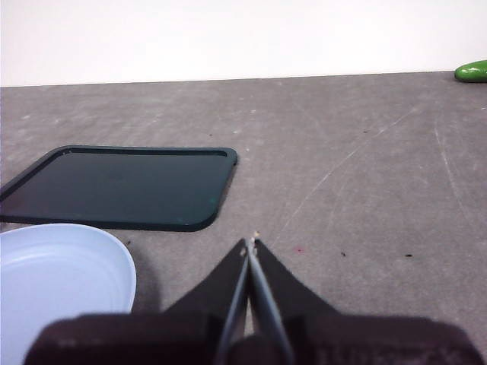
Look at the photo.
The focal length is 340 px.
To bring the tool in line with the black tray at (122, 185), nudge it left.
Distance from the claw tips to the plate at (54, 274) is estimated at 25.3 cm.
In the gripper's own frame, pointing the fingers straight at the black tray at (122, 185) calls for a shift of 14.8 cm to the left and 7.7 cm down.
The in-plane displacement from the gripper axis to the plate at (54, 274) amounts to 17.1 cm to the left and 11.3 cm down.
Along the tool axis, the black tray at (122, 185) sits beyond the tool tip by 26.6 cm.
